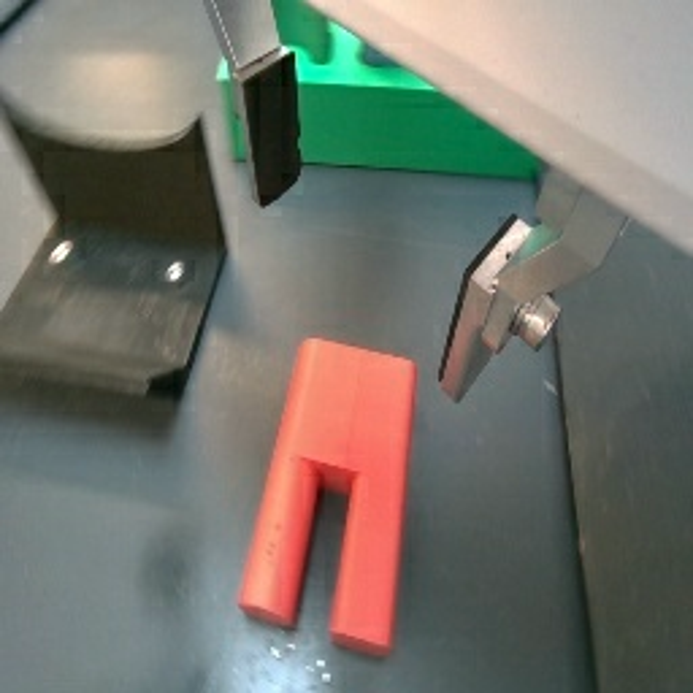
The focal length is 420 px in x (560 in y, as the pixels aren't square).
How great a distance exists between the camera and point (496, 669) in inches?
6.91

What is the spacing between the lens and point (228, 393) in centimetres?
23.3

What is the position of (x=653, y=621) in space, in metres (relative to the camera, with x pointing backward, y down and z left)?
(-0.160, 0.079, -0.121)

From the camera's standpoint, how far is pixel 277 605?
166 mm

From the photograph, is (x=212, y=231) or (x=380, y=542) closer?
(x=380, y=542)

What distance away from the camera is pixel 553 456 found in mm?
218

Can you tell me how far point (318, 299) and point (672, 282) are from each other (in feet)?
0.61

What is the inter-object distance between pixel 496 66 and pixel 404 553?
0.551 ft

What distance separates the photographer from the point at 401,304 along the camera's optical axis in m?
0.26

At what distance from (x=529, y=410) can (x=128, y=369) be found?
0.21 meters

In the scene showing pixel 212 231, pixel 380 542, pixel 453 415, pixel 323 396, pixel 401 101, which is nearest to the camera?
pixel 380 542

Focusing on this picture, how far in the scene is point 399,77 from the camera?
28.4 centimetres

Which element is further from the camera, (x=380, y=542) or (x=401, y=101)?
(x=401, y=101)

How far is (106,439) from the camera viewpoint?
220mm

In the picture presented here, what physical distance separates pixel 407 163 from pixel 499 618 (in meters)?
0.23

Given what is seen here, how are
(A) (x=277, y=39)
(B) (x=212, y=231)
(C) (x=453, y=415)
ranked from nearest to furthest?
1. (A) (x=277, y=39)
2. (C) (x=453, y=415)
3. (B) (x=212, y=231)

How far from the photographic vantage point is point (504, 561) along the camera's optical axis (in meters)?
0.20

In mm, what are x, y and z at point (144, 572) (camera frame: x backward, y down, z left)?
(-191, 77, 88)

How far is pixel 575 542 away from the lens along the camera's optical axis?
199mm

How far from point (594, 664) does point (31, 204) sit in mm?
390

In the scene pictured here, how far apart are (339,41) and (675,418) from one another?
268 mm

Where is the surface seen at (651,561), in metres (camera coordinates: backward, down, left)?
(-0.168, 0.065, -0.125)
